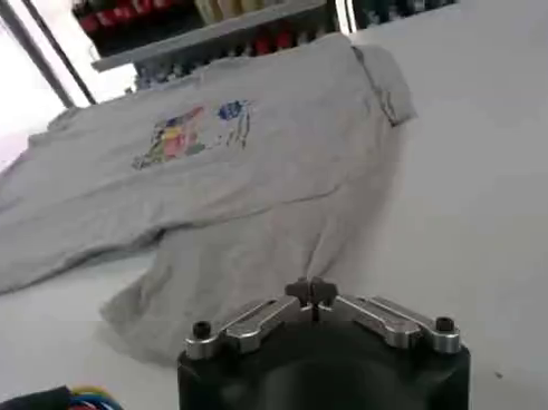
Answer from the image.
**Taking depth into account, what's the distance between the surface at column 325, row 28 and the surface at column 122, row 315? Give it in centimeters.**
Close to 136.9 cm.

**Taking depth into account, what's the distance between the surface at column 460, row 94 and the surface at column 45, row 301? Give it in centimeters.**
Close to 43.8 cm.

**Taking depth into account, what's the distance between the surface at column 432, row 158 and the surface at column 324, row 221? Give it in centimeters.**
Close to 11.0 cm.

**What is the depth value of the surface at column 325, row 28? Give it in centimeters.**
The camera is 139.1 cm from the surface at column 325, row 28.

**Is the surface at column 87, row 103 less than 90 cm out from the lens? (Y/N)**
N

